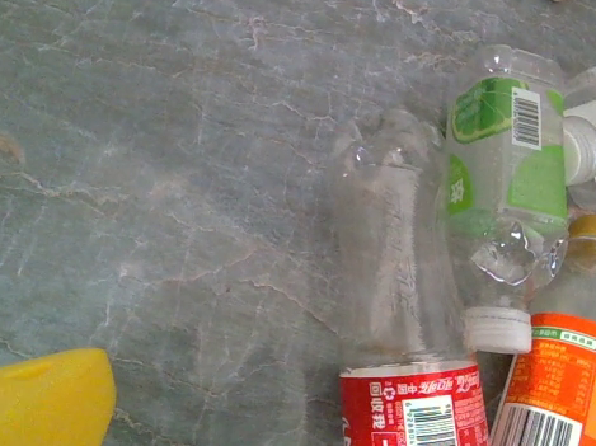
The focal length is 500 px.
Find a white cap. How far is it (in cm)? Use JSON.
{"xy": [496, 329], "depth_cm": 23.6}
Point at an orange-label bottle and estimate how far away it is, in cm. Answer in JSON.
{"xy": [554, 433], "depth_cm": 21.3}
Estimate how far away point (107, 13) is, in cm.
26.1
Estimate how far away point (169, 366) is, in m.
0.221
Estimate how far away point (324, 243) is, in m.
0.262
